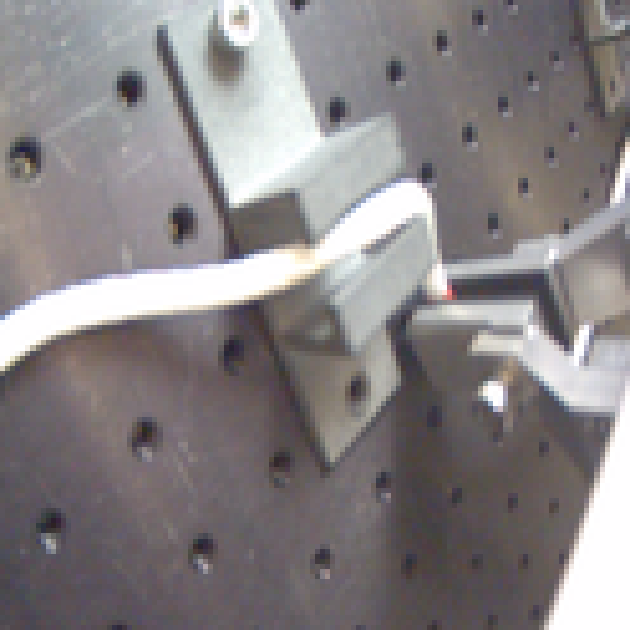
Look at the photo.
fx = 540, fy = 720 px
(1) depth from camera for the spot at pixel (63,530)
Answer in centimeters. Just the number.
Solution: 9.6
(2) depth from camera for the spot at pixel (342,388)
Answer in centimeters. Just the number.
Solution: 13.1
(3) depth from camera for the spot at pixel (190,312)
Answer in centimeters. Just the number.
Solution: 11.1
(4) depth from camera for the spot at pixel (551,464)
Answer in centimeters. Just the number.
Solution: 20.1
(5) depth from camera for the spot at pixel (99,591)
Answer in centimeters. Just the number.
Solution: 9.9
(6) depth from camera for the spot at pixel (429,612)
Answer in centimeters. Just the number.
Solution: 15.8
